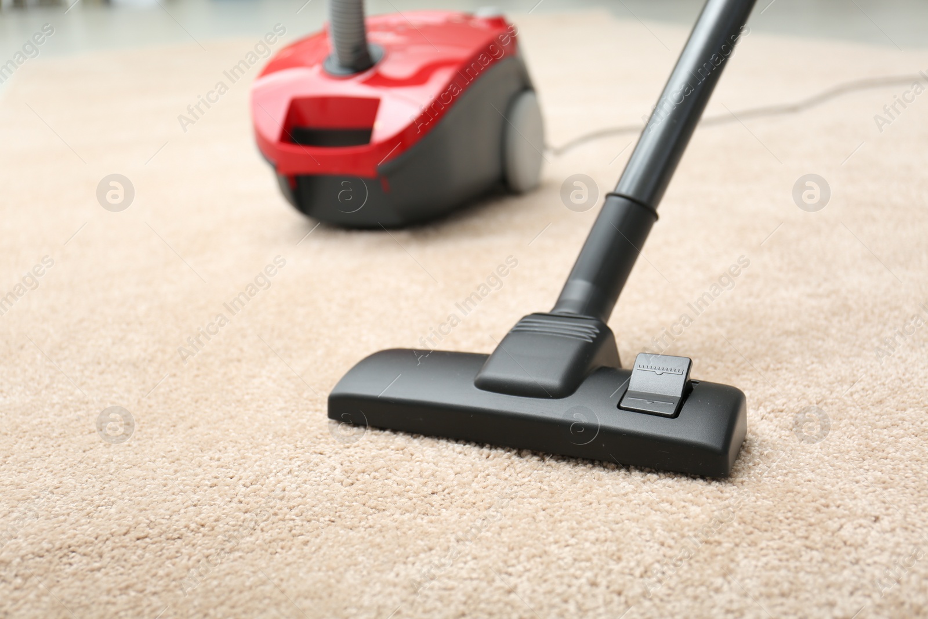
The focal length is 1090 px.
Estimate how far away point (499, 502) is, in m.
0.711
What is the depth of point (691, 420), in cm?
70.2
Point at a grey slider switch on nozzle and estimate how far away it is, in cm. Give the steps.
Pixel: (657, 384)
Endpoints: (624, 409), (689, 359)
Size in pixels = √((689 - 624)² + (409 - 359)²) = 82 px
Actual size ≈ 5.4 cm
Distance from the camera = focal length · actual size / size in pixels = 1090 · 5.4 / 82 = 71.8 cm
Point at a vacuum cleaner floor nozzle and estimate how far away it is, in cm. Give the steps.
Pixel: (544, 419)
Endpoints: (336, 386), (740, 438)
Size in pixels = √((740 - 336)² + (438 - 386)²) = 407 px
Actual size ≈ 27.4 cm
Distance from the camera = focal length · actual size / size in pixels = 1090 · 27.4 / 407 = 73.4 cm
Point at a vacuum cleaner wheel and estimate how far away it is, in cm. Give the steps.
Pixel: (524, 142)
Endpoints: (521, 192), (525, 90)
Size in pixels = √((525 - 521)² + (192 - 90)²) = 102 px
Actual size ≈ 11.5 cm
Distance from the camera = focal length · actual size / size in pixels = 1090 · 11.5 / 102 = 122.9 cm
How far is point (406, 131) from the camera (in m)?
1.066
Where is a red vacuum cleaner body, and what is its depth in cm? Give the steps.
Pixel: (399, 117)
Endpoints: (257, 136), (536, 100)
Size in pixels = √((536 - 257)² + (136 - 100)²) = 281 px
Actual size ≈ 28.8 cm
Distance from the camera = focal length · actual size / size in pixels = 1090 · 28.8 / 281 = 111.7 cm
